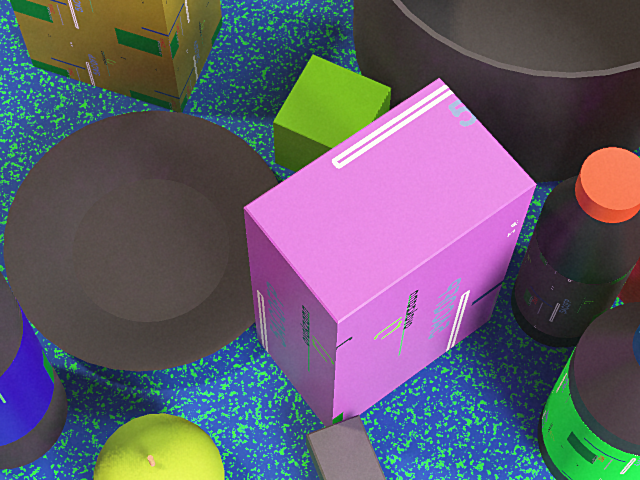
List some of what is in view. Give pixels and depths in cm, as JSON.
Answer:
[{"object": "plate", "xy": [137, 240], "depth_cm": 70.8}, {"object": "bottle", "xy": [580, 250], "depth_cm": 59.1}]

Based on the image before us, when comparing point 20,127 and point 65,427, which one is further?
point 20,127

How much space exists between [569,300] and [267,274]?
0.497 ft

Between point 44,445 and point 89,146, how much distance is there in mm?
164

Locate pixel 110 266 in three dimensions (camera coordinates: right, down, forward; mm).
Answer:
(-111, 14, 702)

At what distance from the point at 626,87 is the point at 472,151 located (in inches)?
4.95

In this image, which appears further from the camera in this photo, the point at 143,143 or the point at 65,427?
the point at 143,143

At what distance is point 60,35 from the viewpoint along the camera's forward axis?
712mm

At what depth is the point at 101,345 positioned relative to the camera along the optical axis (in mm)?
671

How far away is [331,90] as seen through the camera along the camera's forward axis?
27.49 inches

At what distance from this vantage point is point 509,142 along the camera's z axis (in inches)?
27.07

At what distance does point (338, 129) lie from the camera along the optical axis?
68.8 centimetres

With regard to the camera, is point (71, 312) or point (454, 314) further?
point (71, 312)

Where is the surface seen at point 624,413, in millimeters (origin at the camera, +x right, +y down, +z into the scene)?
(128, 73, 558)

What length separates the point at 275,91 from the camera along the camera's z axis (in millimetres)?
751

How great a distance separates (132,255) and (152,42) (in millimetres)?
113

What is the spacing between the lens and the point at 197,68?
0.746 m

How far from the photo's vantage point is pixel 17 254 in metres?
0.688
